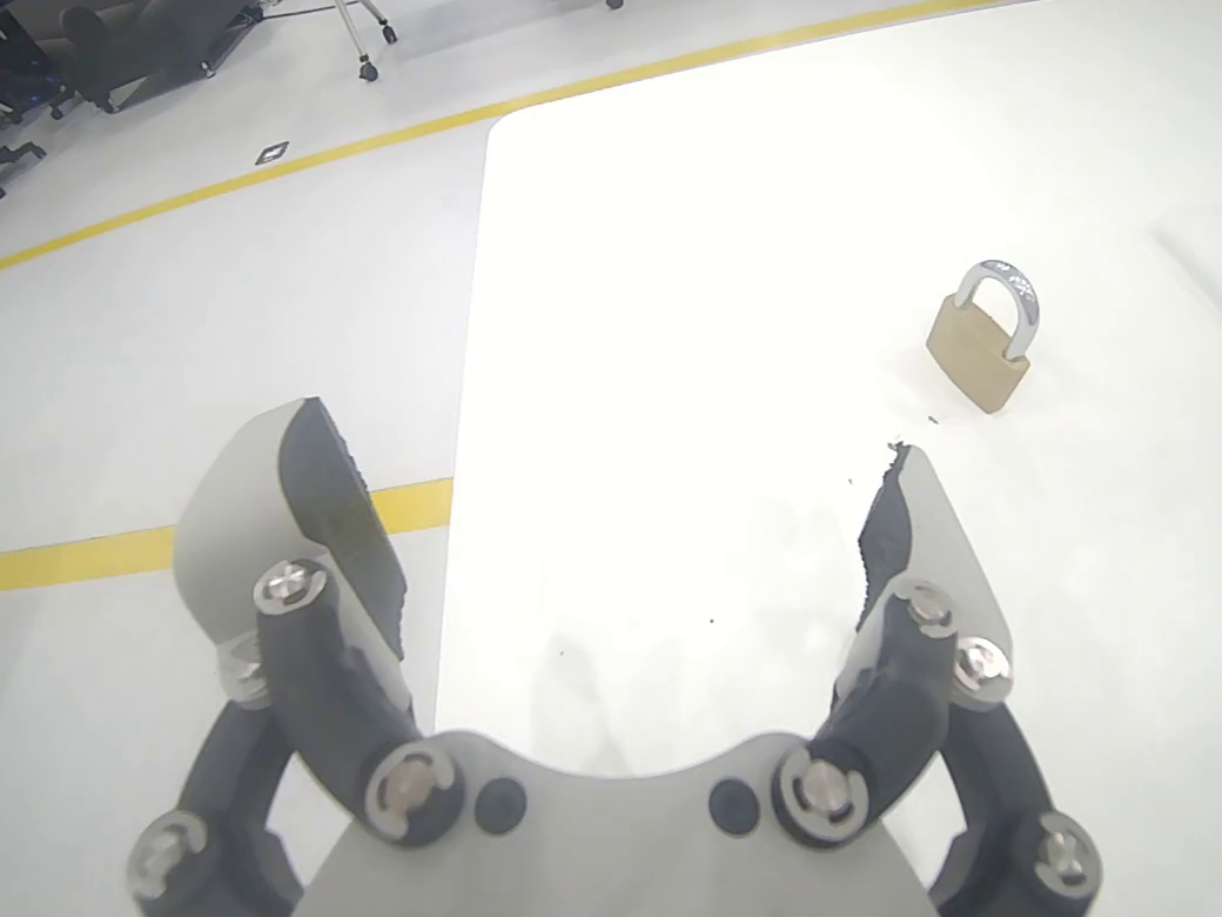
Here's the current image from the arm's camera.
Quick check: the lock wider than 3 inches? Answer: No
